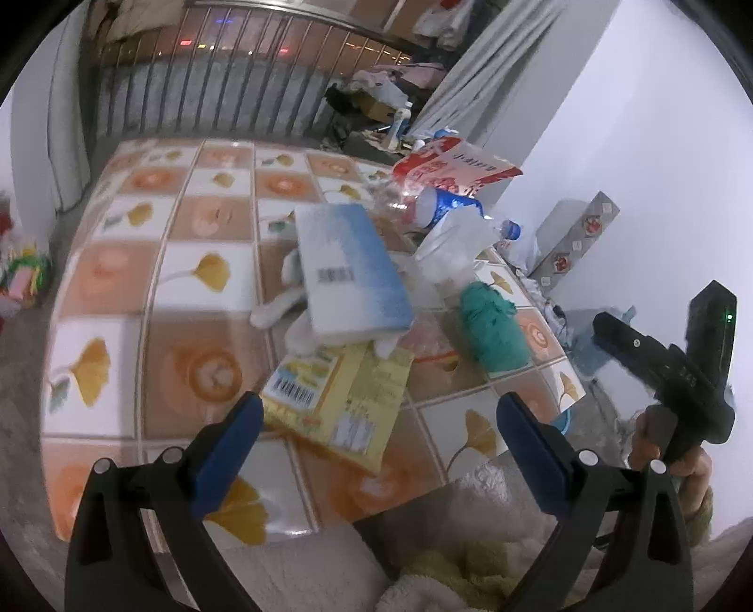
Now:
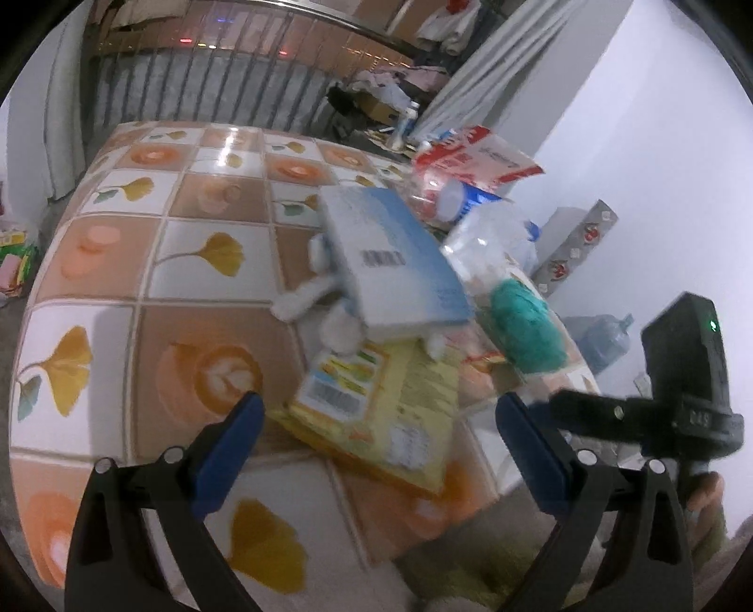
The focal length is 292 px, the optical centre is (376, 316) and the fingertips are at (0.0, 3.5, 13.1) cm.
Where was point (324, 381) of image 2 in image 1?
[286, 377]
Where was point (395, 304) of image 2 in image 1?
[341, 315]
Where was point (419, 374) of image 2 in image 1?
[369, 372]
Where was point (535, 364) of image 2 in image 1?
[495, 363]
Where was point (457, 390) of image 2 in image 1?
[404, 386]
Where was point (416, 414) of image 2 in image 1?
[363, 406]
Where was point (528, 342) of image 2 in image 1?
[488, 342]
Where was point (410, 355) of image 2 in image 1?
[362, 355]
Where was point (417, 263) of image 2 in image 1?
[366, 278]
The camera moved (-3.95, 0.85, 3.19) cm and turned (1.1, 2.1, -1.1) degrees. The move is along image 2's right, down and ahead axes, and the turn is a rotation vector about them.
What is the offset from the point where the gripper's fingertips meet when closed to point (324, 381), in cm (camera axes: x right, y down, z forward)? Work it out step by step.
Match in image 1: (286, 377)
Lens distortion: too large to triangulate
Estimated depth ≈ 14.5 cm
Right of the camera = (x - centre x) * depth / focal length = (324 - 376) * 14.5 / 292 = -2.6 cm
Down from the camera = (y - centre y) * depth / focal length = (381 - 316) * 14.5 / 292 = 3.2 cm
Offset = (right, down, depth) - fingertips = (-2.6, 3.2, 14.5) - (0.0, 3.5, 13.1) = (-2.6, -0.3, 1.4) cm
Would closing now pinch that exact spot? maybe
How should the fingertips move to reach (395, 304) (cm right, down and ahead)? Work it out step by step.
Match in image 1: (341, 315)
Lens distortion: small
With the camera's turn undone = (341, 315) rotated by (-1.1, -2.1, 1.1) degrees = (330, 320)
Disparity in x = 330 - 395 = -65 px
Pixels from centre = 330 - 376 = -46 px
Depth = (focal length * move right - pixels from centre * move ahead) / disparity = (292 * (-3.95) - (-46) * 3.19) / (-65) = (-1153.4 - (-146.74)) / (-65) = -1006.66 / (-65) = 15.5 cm
Right of the camera = (x - centre x) * depth / focal length = (395 - 376) * 15.5 / 292 = 1.0 cm
Down from the camera = (y - centre y) * depth / focal length = (304 - 316) * 15.5 / 292 = -0.6 cm
Offset = (right, down, depth) - fingertips = (1.0, -0.6, 15.5) - (0.0, 3.5, 13.1) = (1.0, -4.1, 2.4) cm
Would closing now pinch that exact spot? no
